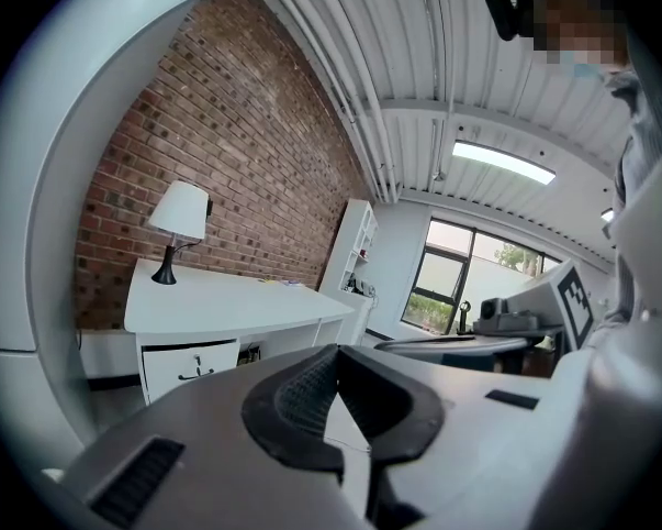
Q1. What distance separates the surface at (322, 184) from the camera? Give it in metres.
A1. The camera depth at the surface at (322, 184) is 1.64 m.

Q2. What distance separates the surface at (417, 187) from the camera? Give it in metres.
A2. The camera depth at the surface at (417, 187) is 2.91 m.

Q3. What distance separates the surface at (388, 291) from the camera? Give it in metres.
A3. The camera depth at the surface at (388, 291) is 3.04 m.

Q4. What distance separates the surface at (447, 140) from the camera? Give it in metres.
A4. The camera depth at the surface at (447, 140) is 1.54 m.

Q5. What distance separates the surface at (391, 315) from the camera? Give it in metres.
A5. The camera depth at the surface at (391, 315) is 2.97 m.

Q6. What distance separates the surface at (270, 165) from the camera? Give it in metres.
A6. The camera depth at the surface at (270, 165) is 1.06 m.

